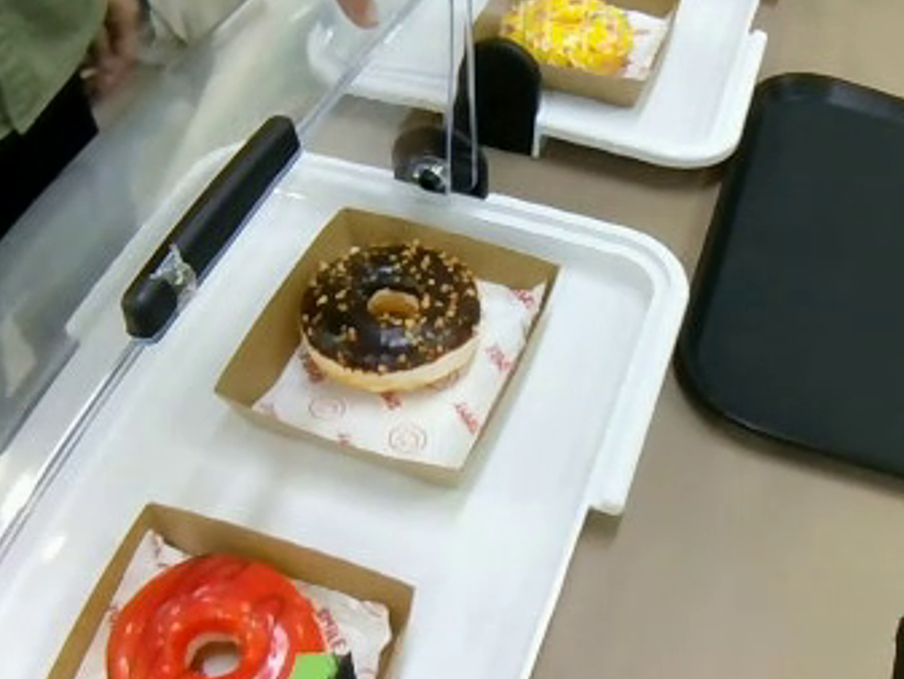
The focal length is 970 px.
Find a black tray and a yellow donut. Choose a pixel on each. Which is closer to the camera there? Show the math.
Black tray: at (902, 315), depth ≈ 55.8 cm
Yellow donut: at (567, 30), depth ≈ 65.5 cm
Depths: 55.8 < 65.5
Closer: black tray
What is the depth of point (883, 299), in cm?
56.5
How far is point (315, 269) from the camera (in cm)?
51.0
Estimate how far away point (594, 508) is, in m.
0.459
